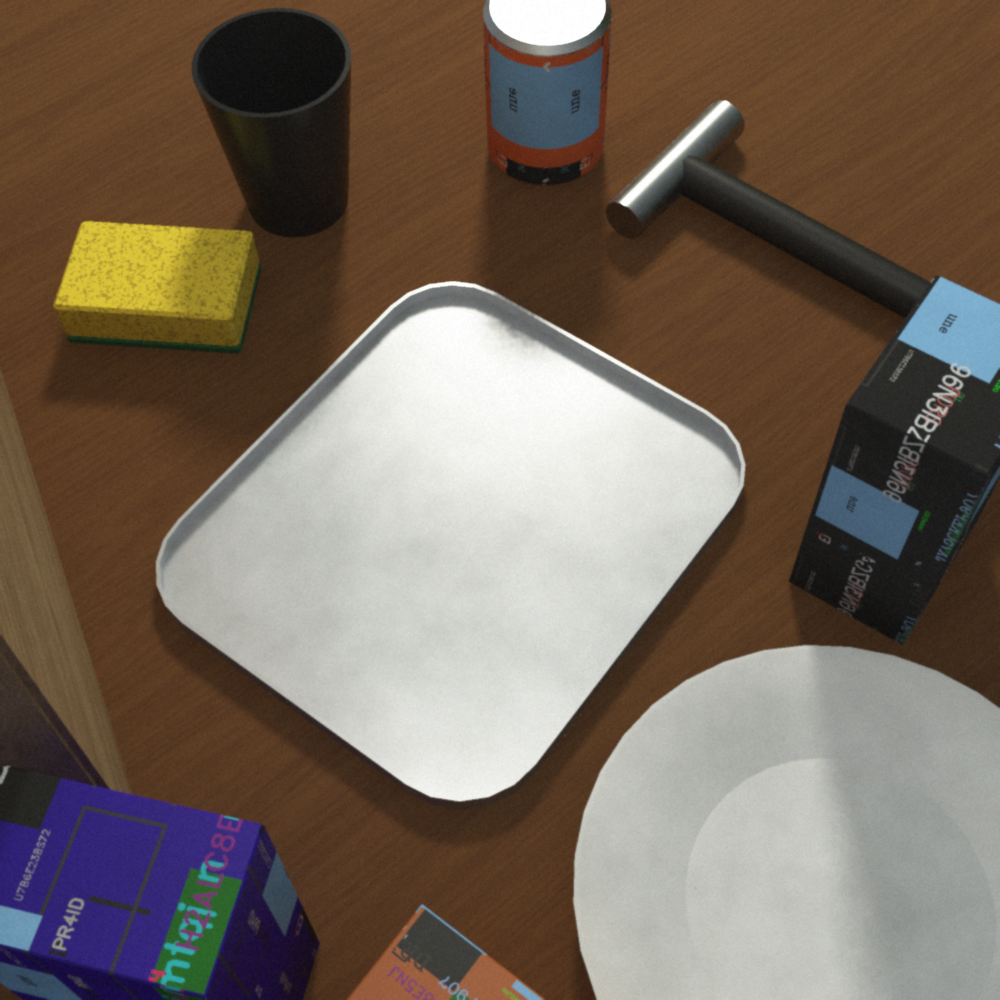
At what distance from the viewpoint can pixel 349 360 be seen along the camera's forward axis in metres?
0.811

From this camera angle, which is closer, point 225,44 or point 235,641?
point 235,641

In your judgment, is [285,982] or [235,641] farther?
[235,641]

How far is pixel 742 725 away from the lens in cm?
68.1

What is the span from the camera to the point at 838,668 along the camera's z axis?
2.258 ft

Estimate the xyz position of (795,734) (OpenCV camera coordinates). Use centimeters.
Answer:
(14.2, 11.3, 68.2)

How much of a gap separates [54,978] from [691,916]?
0.279 metres

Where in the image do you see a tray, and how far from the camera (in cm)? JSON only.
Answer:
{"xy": [452, 540], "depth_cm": 74.9}

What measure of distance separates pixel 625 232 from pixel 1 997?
537 millimetres

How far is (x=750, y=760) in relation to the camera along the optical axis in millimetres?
677

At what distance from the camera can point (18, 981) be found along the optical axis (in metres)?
0.539

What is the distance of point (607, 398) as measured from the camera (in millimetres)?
796

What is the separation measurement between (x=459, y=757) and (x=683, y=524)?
0.175m

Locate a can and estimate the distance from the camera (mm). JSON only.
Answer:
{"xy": [546, 86], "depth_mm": 814}

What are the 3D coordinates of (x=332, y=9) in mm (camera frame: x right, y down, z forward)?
(-116, -339, 979)

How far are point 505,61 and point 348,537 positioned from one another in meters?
0.289

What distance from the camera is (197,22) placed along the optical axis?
974 millimetres

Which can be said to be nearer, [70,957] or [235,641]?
[70,957]

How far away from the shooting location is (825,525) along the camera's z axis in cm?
67.7
